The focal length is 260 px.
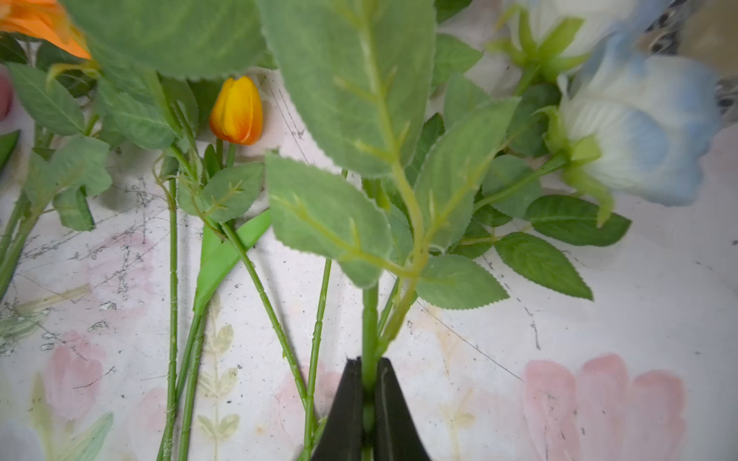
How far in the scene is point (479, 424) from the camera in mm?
188

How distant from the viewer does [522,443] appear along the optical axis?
0.605ft

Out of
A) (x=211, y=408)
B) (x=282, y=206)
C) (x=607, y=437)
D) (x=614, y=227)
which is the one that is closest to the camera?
(x=282, y=206)

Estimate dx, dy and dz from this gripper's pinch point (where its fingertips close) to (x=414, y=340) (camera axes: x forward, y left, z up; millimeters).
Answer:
(100, -37, -31)

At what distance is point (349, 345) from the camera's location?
0.20 m

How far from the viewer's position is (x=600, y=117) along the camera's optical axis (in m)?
0.14

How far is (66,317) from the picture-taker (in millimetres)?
234

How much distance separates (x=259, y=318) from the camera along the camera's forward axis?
211 mm

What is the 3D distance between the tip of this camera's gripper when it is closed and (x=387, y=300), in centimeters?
10.3

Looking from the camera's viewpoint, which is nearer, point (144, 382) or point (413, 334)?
point (413, 334)

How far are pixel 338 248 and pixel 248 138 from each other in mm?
163

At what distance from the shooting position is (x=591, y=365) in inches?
7.06

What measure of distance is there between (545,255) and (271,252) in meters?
0.19

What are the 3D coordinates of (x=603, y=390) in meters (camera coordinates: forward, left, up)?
(0.178, -0.165, -0.107)

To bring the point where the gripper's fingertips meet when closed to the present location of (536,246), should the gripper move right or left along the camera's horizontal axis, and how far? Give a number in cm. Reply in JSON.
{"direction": "right", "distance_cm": 10.1}

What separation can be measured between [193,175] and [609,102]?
261mm

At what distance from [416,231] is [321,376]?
7.12 inches

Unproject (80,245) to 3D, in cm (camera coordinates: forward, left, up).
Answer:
(23.4, 25.8, -1.8)

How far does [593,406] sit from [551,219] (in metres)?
0.13

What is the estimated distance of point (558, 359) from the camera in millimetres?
182

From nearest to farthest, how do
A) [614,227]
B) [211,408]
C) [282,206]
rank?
1. [282,206]
2. [614,227]
3. [211,408]

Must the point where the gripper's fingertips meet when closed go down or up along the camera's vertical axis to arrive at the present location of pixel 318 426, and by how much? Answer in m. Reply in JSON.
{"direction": "down", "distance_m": 0.097}

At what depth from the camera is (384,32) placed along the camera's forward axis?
52 millimetres

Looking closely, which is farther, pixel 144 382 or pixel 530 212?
pixel 144 382

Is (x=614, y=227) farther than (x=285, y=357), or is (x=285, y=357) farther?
(x=285, y=357)

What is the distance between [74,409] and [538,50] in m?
0.45

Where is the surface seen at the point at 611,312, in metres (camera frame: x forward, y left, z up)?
(0.178, -0.170, -0.057)
